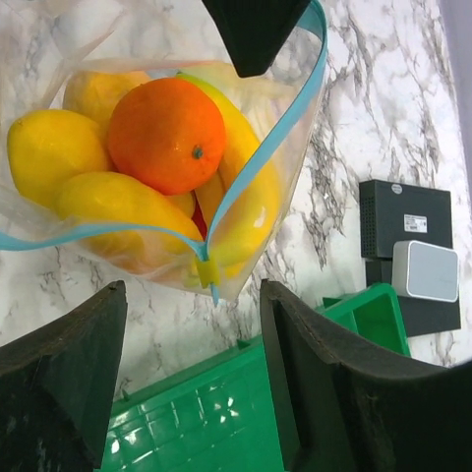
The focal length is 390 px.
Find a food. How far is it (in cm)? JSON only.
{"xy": [166, 137], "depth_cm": 21.6}
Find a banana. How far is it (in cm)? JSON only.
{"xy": [243, 231], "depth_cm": 23.2}
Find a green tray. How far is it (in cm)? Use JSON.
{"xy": [206, 418], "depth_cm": 38.6}
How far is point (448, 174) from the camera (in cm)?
60.0
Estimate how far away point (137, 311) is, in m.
0.367
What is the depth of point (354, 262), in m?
0.495
